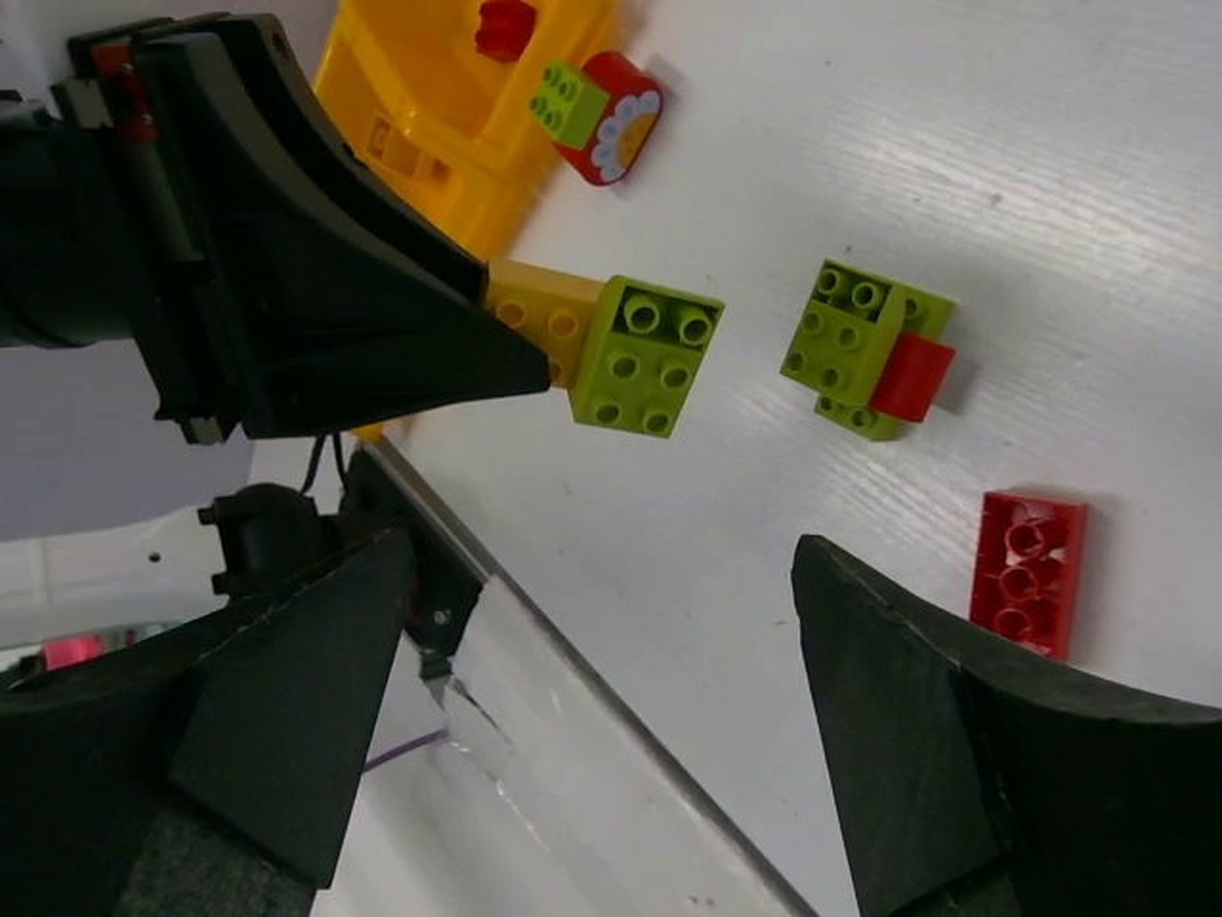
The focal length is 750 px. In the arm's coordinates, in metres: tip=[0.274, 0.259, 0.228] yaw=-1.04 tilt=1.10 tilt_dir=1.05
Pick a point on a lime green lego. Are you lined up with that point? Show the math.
Lime green lego: at (569, 106)
Where the gripper would land if lowered straight down: (984, 507)
Error right in the picture ≈ -0.175 m
Error up in the picture ≈ 0.198 m
Picture right, in the arm's axes = (cos(yaw), sin(yaw)) = (cos(-1.04), sin(-1.04)) = (0.506, -0.862)
Picture up, in the arm's axes = (-sin(yaw), cos(yaw)) = (0.862, 0.506)
Move = error right × picture right + error up × picture up = -0.175 × (0.506, -0.862) + 0.198 × (0.862, 0.506) = (0.082, 0.251) m
Goal = tip + move = (0.274, 0.259) + (0.082, 0.251) = (0.356, 0.510) m
Length of the move = √(0.082² + 0.251²) = 0.264 m
Lined up (within 0.02 m)? 0.264 ≥ 0.02, so no
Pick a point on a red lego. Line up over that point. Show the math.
Red lego: at (1028, 554)
Where the gripper would land if lowered straight down: (984, 507)
Error right in the picture ≈ 0.022 m
Error up in the picture ≈ -0.015 m
Picture right, in the arm's axes = (cos(yaw), sin(yaw)) = (cos(-1.04), sin(-1.04)) = (0.506, -0.862)
Picture up, in the arm's axes = (-sin(yaw), cos(yaw)) = (0.862, 0.506)
Move = error right × picture right + error up × picture up = 0.022 × (0.506, -0.862) + (-0.015) × (0.862, 0.506) = (-0.002, -0.027) m
Goal = tip + move = (0.274, 0.259) + (-0.002, -0.027) = (0.272, 0.232) m
Length of the move = √((-0.002)² + (-0.027)²) = 0.027 m
Lined up already (within 0.02 m)? 0.027 ≥ 0.02, so no
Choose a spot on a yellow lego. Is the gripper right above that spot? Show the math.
Yellow lego: at (545, 304)
Where the gripper would land if lowered straight down: (984, 507)
Error right in the picture ≈ -0.064 m
Error up in the picture ≈ 0.064 m
Picture right, in the arm's axes = (cos(yaw), sin(yaw)) = (cos(-1.04), sin(-1.04)) = (0.506, -0.862)
Picture up, in the arm's axes = (-sin(yaw), cos(yaw)) = (0.862, 0.506)
Move = error right × picture right + error up × picture up = -0.064 × (0.506, -0.862) + 0.064 × (0.862, 0.506) = (0.023, 0.088) m
Goal = tip + move = (0.274, 0.259) + (0.023, 0.088) = (0.297, 0.347) m
Length of the move = √(0.023² + 0.088²) = 0.091 m
Lined up (within 0.02 m)? 0.091 ≥ 0.02, so no
